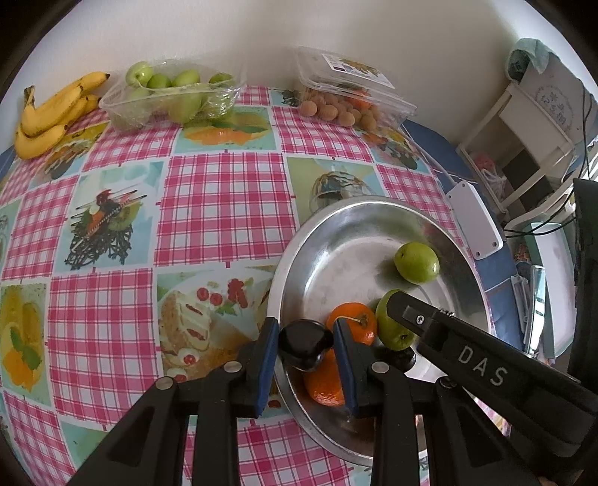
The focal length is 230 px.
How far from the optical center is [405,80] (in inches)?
12.58

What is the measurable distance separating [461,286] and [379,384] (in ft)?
0.693

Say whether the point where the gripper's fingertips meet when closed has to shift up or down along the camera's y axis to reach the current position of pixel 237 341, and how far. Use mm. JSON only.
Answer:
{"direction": "down", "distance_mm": 21}

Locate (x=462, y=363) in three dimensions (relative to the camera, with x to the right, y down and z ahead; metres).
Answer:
(0.053, 0.034, 0.058)

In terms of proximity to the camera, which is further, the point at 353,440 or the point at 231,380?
the point at 353,440

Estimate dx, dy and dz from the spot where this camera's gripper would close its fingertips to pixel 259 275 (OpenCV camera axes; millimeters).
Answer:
(-33, -25, 46)

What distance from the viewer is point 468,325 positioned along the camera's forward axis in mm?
62

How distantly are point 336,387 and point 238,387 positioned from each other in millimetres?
76

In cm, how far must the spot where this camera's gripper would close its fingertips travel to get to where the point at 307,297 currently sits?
4.7

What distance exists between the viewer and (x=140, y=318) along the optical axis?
136mm

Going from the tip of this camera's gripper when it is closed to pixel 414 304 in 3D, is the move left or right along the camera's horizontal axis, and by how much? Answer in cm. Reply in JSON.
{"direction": "right", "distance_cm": 6.6}

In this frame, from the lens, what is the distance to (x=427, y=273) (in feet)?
0.624

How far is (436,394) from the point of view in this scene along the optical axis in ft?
0.199

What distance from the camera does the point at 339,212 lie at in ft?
0.598

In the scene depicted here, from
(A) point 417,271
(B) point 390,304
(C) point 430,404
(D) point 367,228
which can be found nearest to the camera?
(C) point 430,404

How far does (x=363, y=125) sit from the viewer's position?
307 mm

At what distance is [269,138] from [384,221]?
0.528ft

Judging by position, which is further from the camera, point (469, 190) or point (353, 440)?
point (469, 190)

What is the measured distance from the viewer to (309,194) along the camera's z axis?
22.3cm

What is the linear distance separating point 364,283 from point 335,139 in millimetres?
197

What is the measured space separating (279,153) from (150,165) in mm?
143

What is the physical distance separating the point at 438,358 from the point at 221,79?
369mm

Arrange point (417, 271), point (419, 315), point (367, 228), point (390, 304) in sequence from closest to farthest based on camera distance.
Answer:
point (419, 315) → point (390, 304) → point (417, 271) → point (367, 228)

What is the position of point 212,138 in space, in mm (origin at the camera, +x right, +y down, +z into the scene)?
(-103, -141, 219)

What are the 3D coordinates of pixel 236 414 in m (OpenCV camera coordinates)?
(-0.023, 0.052, 0.064)

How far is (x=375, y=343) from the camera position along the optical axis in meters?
0.167
